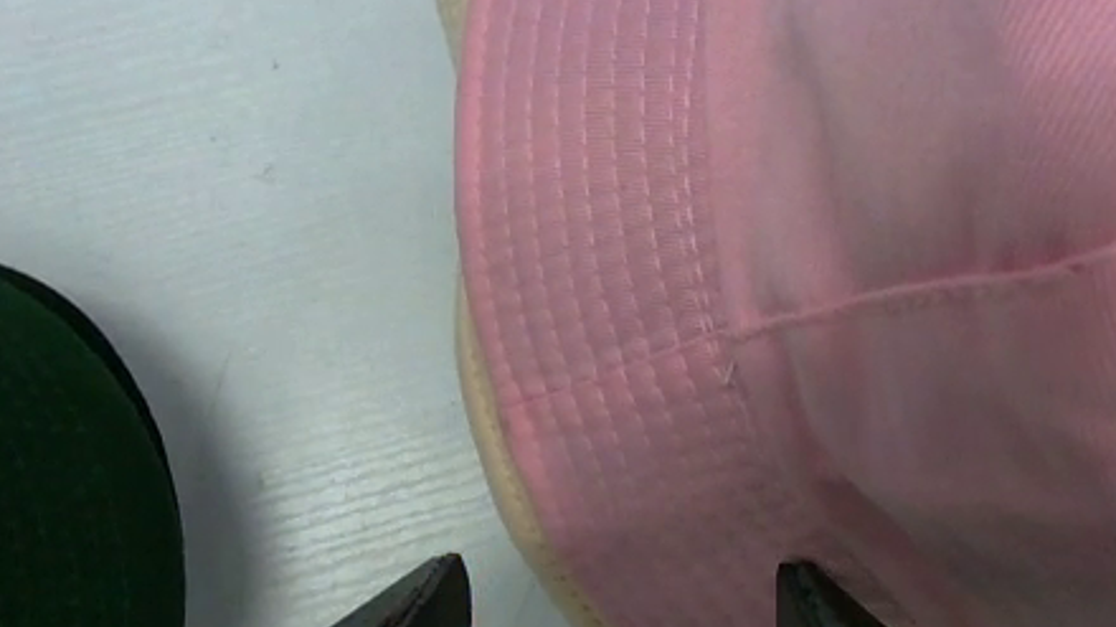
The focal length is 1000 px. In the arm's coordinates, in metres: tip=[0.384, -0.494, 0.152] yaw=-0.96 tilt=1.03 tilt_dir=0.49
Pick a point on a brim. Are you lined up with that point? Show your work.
Brim: pixel (668, 514)
Where the gripper would land if lowered straight down: (620, 578)
Error right in the picture ≈ 0.007 m
Error up in the picture ≈ 0.010 m
Picture right, in the arm's axes = (cos(yaw), sin(yaw)) = (cos(-0.96), sin(-0.96)) = (0.574, -0.819)
Picture up, in the arm's axes = (-sin(yaw), cos(yaw)) = (0.819, 0.574)
Move = error right · picture right + error up · picture up = 0.007 · (0.574, -0.819) + 0.010 · (0.819, 0.574) = (0.012, 0.000) m
Target = tip + move = (0.384, -0.494) + (0.012, 0.000) = (0.396, -0.494) m
Distance to move = √(0.012² + 0.000²) = 0.012 m
Lined up (within 0.02 m)? 0.012 < 0.02, so yes
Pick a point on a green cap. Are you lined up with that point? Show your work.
Green cap: pixel (19, 559)
Where the gripper would land if lowered straight down: (620, 578)
Error right in the picture ≈ -0.102 m
Error up in the picture ≈ 0.002 m
Picture right, in the arm's axes = (cos(yaw), sin(yaw)) = (cos(-0.96), sin(-0.96)) = (0.574, -0.819)
Picture up, in the arm's axes = (-sin(yaw), cos(yaw)) = (0.819, 0.574)
Move = error right · picture right + error up · picture up = -0.102 · (0.574, -0.819) + 0.002 · (0.819, 0.574) = (-0.057, 0.085) m
Target = tip + move = (0.384, -0.494) + (-0.057, 0.085) = (0.327, -0.409) m
Distance to move = √((-0.057)² + 0.085²) = 0.102 m
Lined up (within 0.02 m)? 0.102 ≥ 0.02, so no
